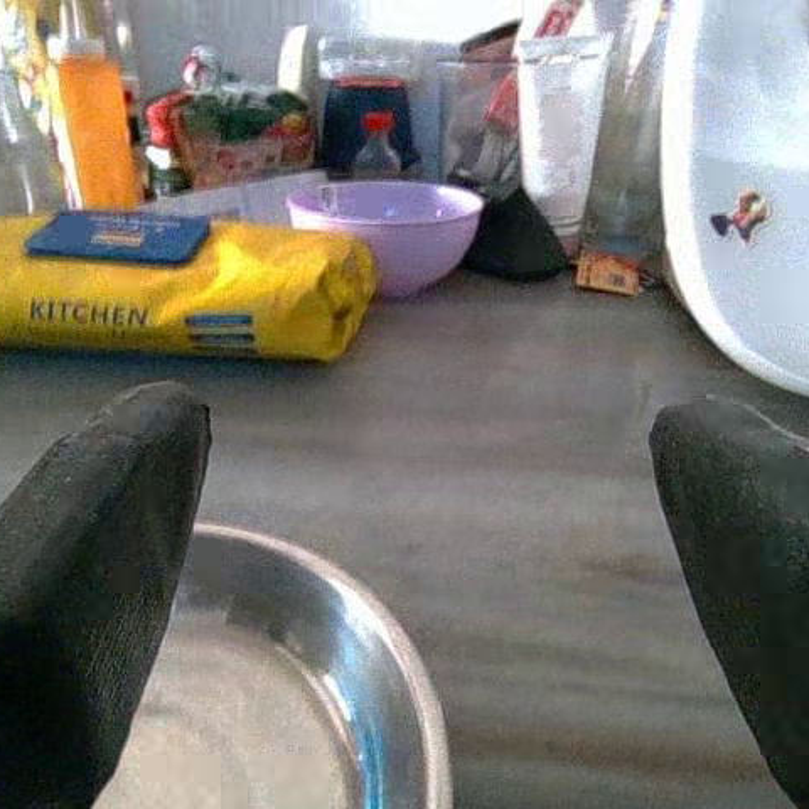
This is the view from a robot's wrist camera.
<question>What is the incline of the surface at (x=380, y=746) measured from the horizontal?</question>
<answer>Roughly 54 deg</answer>
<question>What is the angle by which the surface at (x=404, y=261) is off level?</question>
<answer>Roughly 64 deg</answer>
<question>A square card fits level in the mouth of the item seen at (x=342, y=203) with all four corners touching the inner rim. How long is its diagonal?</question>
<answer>Roughly 5.2 inches</answer>
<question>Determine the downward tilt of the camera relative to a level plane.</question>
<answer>Roughly 29 deg</answer>
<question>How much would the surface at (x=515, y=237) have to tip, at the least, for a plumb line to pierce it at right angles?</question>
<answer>Roughly 58 deg</answer>
